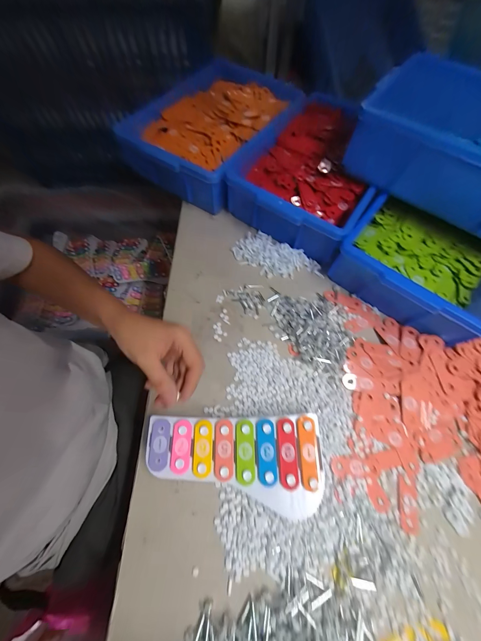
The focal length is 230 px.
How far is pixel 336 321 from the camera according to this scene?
1.345 ft

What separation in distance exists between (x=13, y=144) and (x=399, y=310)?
1.29 metres

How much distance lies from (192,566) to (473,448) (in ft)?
1.37

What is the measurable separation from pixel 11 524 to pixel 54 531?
7.3 cm

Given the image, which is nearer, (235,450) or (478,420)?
(235,450)

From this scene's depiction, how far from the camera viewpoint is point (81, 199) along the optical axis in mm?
949

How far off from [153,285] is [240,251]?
576 mm

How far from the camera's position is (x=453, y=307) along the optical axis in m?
0.32

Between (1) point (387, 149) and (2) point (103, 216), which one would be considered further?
(2) point (103, 216)

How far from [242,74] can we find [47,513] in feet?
2.79

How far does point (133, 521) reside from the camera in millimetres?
286

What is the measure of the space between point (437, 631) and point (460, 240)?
55.2 centimetres

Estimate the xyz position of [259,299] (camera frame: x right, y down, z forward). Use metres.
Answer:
(0.034, -0.039, 0.418)

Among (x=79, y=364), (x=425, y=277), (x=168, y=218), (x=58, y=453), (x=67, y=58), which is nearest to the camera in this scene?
(x=58, y=453)

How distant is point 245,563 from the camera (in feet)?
0.91

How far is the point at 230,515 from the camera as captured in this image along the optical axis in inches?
11.57

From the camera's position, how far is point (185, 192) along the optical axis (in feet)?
1.52

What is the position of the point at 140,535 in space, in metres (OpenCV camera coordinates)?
(-0.124, 0.266, 0.281)

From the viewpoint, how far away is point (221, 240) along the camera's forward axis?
0.46m

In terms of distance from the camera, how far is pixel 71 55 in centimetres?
63.8

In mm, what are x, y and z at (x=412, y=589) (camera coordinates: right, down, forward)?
(207, 323, 274)

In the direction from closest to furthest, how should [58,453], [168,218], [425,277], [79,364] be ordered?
1. [58,453]
2. [79,364]
3. [425,277]
4. [168,218]

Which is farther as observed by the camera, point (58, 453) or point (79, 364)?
point (79, 364)
